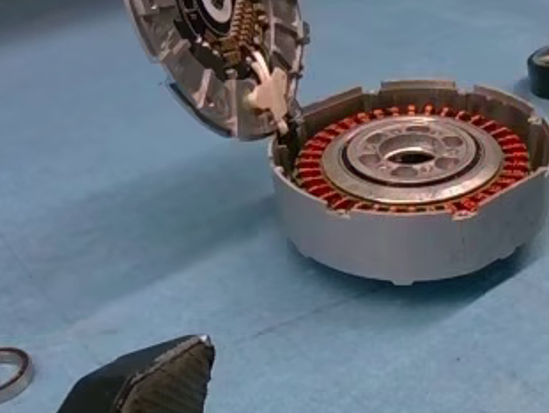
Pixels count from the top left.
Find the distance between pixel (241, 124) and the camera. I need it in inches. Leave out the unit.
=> 8.7
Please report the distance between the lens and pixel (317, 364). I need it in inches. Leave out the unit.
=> 7.5
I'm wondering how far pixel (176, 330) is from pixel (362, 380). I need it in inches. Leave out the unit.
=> 2.3
